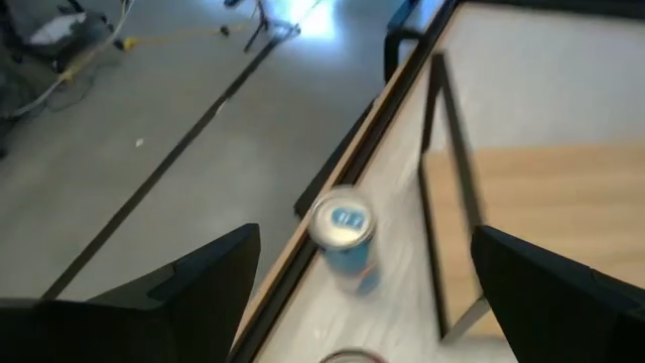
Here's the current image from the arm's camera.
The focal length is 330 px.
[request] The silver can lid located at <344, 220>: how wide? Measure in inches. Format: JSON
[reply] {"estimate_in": 1.9}
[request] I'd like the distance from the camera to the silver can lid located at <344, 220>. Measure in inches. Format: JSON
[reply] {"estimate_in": 9.8}
